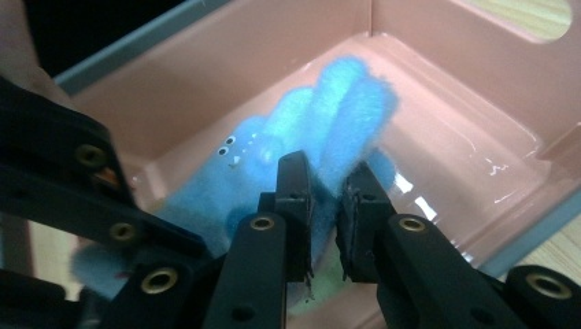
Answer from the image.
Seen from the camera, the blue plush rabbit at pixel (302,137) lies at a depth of 4.0 inches.
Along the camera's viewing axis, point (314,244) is 3.5 inches out.
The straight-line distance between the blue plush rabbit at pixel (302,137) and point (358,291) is 4.0 inches.
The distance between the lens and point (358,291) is 6.3 inches.
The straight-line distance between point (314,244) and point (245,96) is 6.8 inches.
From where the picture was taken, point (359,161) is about 3.6 inches away.
